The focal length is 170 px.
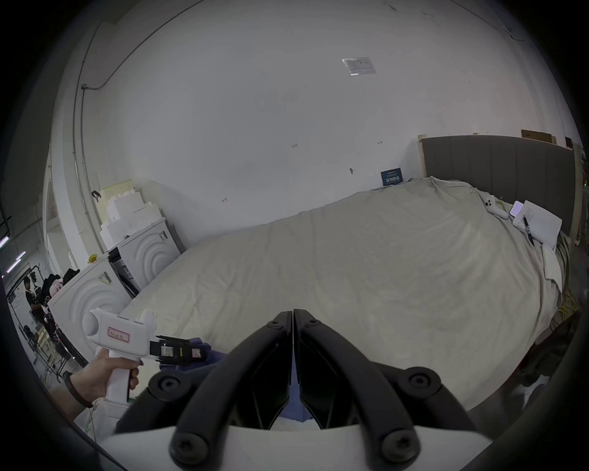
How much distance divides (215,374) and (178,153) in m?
1.634

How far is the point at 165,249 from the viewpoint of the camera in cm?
120.3

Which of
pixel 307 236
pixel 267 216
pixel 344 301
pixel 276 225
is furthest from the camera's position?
pixel 267 216

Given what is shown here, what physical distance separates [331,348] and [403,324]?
12.37 inches

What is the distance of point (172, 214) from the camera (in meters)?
1.375

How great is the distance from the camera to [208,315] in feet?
1.535

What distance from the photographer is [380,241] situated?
0.548 metres

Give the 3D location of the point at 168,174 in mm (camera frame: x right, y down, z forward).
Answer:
(-1119, -543, 1222)

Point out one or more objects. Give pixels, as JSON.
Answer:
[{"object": "grey headboard", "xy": [497, 166]}, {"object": "blue shirt", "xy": [217, 356]}]

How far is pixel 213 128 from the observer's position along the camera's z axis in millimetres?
1072

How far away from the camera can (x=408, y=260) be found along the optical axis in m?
0.422

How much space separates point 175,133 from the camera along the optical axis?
1.074m

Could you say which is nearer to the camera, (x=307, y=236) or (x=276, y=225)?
(x=307, y=236)

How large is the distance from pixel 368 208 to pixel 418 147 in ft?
2.663

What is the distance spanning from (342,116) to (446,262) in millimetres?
1129

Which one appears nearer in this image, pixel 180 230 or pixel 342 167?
pixel 342 167

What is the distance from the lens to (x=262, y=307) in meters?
0.448

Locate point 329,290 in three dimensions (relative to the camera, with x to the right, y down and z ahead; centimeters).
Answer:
(9.1, 14.2, 43.2)
